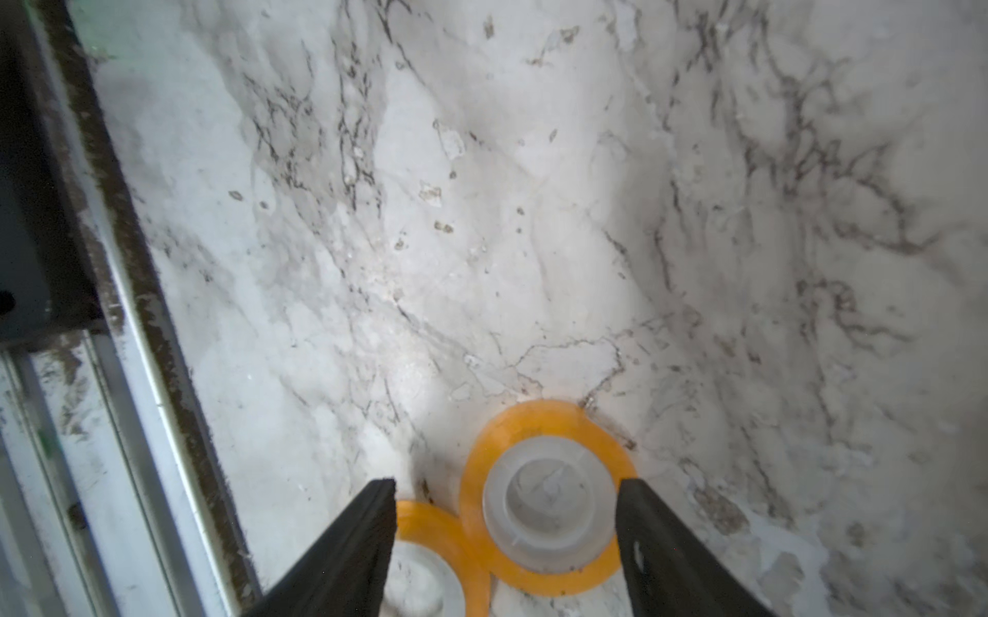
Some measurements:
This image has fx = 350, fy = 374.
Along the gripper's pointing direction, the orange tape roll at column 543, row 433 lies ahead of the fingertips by 12 mm.
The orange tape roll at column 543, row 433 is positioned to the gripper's right.
